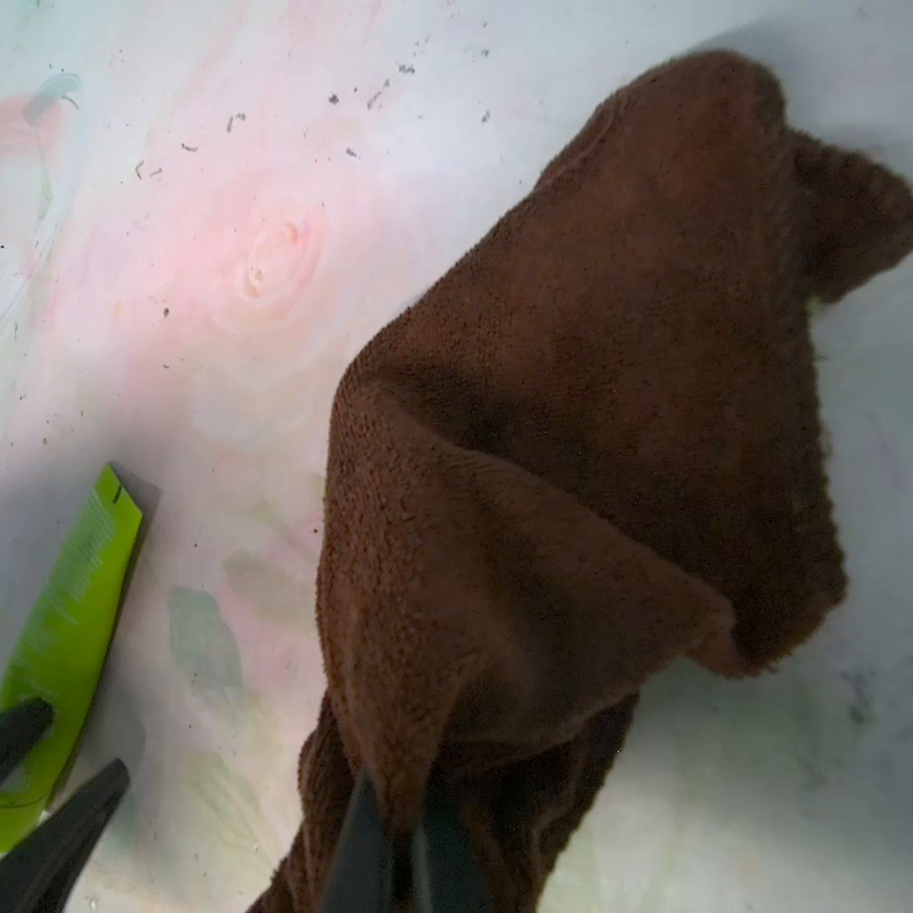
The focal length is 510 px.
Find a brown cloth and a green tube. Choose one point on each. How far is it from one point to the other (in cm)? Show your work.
Brown cloth: at (582, 511), depth ≈ 9.1 cm
Green tube: at (55, 667), depth ≈ 19.7 cm
Gap across the image ≈ 17.4 cm
Depth gap = 19.7 - 9.1 = 10.6 cm
Total distance = sqrt(gap across the image^2 + depth gap^2) = sqrt(17.4^2 + 10.6^2) = 20.4 cm
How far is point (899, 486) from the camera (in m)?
0.096
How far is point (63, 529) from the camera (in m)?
0.236
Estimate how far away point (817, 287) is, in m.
0.100
